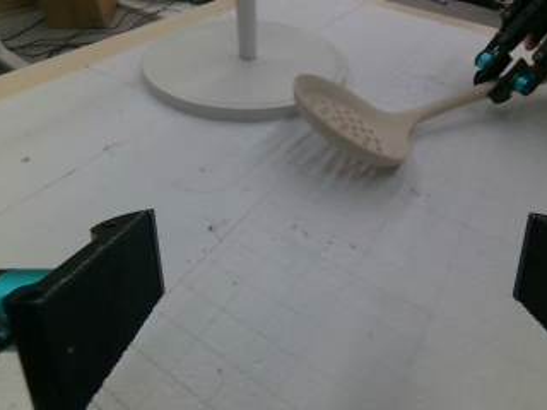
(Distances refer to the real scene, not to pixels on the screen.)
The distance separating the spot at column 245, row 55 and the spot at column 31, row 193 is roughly twenty-three centimetres.
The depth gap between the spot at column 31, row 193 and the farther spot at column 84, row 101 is eight centimetres.
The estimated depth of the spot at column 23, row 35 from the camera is one hundred eighty-nine centimetres.
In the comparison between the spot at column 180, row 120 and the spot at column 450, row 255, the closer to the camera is the spot at column 450, row 255.
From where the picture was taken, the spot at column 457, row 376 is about seventeen centimetres away.
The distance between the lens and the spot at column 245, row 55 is thirty-eight centimetres.
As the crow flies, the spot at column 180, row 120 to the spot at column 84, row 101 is nine centimetres.
